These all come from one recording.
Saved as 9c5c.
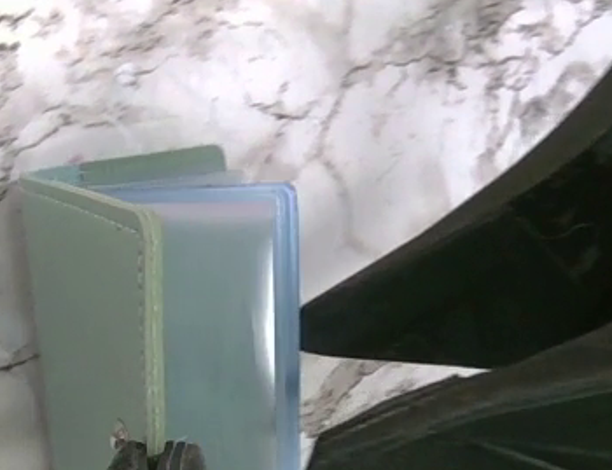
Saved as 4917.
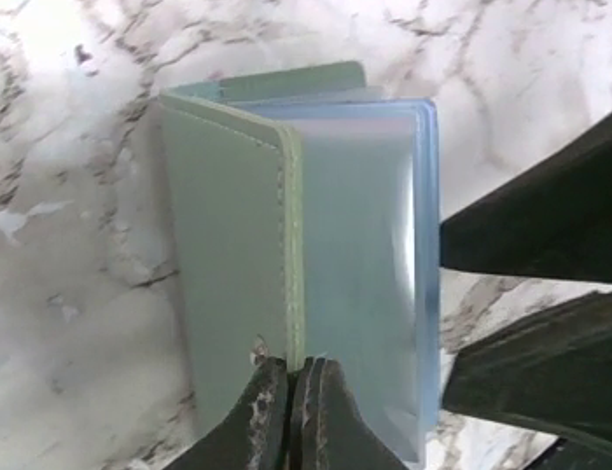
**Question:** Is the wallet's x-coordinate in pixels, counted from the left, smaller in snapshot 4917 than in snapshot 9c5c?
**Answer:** no

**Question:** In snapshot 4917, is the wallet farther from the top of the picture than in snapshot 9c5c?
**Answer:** no

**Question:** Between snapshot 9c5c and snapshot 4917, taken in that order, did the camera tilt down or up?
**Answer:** down

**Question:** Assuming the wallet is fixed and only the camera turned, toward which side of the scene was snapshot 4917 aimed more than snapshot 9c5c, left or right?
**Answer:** left

